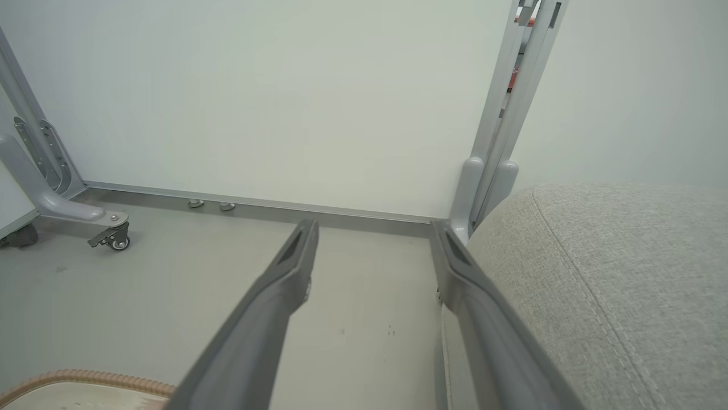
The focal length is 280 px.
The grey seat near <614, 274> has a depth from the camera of 17.5 cm.
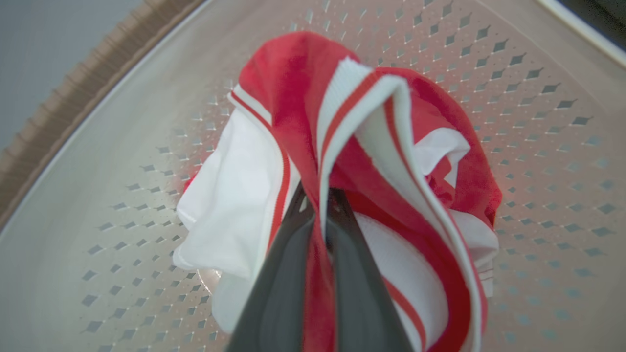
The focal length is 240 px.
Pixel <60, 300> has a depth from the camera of 9.9 cm.
